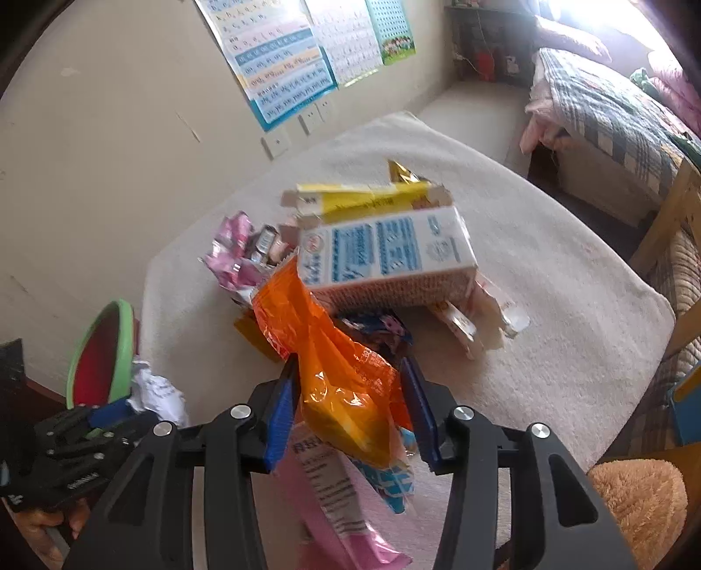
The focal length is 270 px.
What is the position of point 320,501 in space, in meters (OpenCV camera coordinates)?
(-0.016, 0.111, 0.114)

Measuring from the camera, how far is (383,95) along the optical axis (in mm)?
1036

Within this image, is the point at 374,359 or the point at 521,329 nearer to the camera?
the point at 374,359

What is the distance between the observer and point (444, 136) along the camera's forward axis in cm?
33.6

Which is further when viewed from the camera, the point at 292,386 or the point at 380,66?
the point at 380,66

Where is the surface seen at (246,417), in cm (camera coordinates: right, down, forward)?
(-3.2, 3.7, 7.3)

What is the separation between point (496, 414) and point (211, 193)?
0.79 metres

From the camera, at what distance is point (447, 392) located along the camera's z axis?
8.9 cm

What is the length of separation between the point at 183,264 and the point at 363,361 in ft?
1.15

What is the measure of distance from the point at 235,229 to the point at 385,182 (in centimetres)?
18.5

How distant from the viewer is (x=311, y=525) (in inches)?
4.15

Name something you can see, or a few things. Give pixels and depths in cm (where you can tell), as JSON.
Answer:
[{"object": "yellow box", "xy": [363, 202], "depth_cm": 19.4}, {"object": "orange snack bag", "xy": [332, 368], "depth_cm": 11.0}, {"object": "bed", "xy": [614, 109]}, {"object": "long pink bag", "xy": [332, 495], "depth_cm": 11.7}, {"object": "foil wrapper", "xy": [158, 390], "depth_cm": 17.0}]

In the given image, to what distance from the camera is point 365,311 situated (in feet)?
0.58

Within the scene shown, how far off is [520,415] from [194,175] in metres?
0.80

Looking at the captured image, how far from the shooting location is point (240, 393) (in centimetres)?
21.6

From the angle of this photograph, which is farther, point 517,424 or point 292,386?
point 517,424

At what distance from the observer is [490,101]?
1281 millimetres

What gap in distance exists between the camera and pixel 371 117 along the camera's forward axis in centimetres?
104.1
